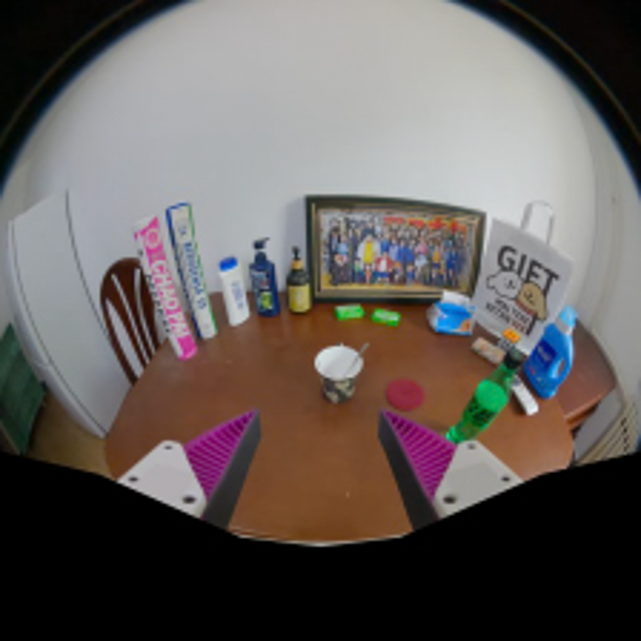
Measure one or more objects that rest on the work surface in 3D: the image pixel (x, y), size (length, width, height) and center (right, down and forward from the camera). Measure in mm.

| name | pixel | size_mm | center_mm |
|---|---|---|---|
| green glass bottle | [490, 396] | [62, 29, 242] | [262, 155, 333] |
| paper cup | [339, 367] | [93, 91, 92] | [36, 120, 519] |

